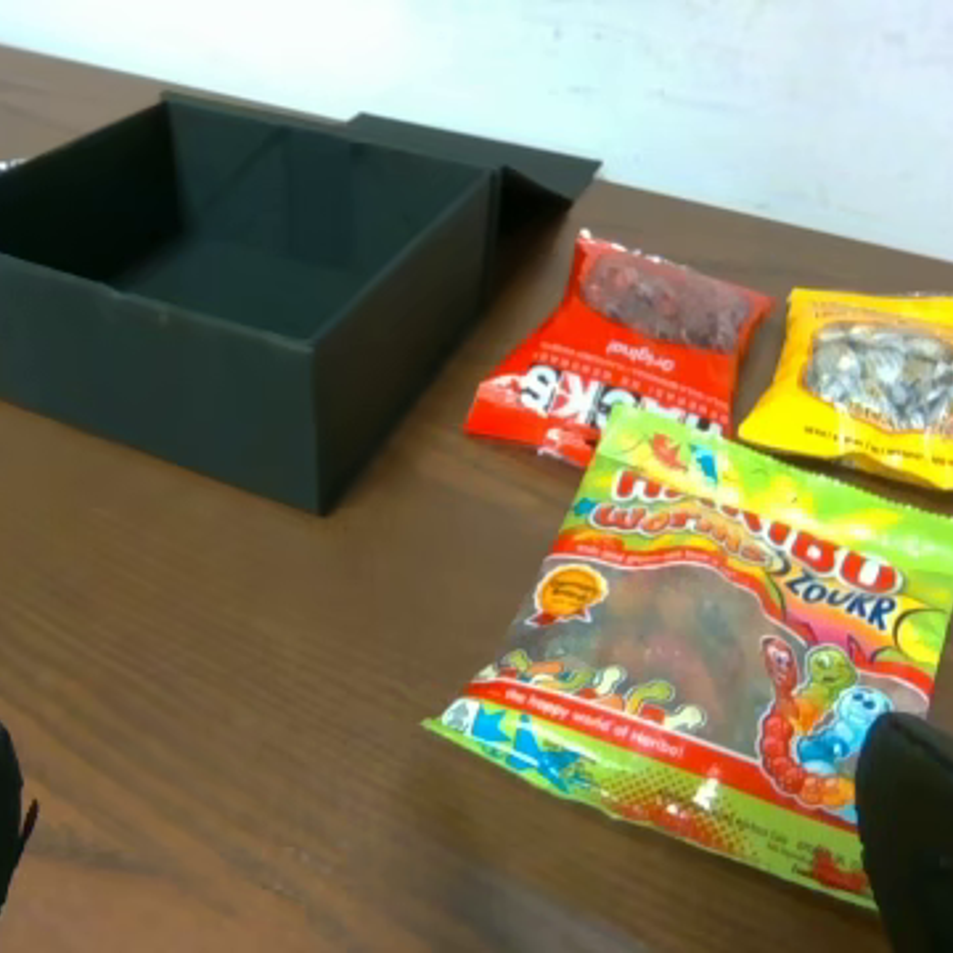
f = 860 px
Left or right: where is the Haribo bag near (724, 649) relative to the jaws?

Confirmed: right.

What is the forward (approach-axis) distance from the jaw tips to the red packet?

294 mm more.

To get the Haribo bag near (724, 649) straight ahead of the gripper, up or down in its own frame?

The gripper should go down.

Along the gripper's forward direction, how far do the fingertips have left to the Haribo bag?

Something like 155 mm.

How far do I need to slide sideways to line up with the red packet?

Estimate: 86 mm to the right.

